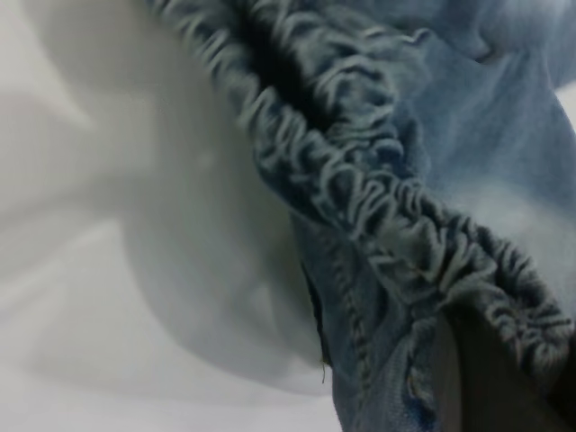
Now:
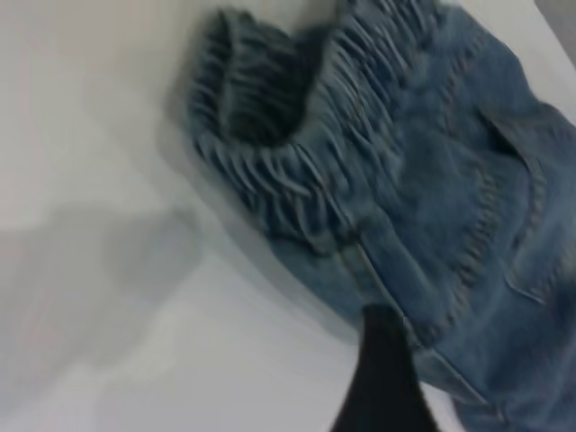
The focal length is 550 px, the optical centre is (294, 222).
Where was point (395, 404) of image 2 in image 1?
on the gripper
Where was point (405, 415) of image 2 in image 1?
on the gripper
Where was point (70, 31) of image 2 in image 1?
out of view
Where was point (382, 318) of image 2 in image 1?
on the gripper
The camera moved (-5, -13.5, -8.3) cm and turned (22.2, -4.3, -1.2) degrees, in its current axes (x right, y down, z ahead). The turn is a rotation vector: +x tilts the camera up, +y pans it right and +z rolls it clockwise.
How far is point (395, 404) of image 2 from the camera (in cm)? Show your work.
Match in image 1: it moves with the camera, so can't triangulate
Depth ≈ 8.6 cm
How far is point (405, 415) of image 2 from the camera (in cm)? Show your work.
Match in image 1: it moves with the camera, so can't triangulate
Depth ≈ 8.3 cm
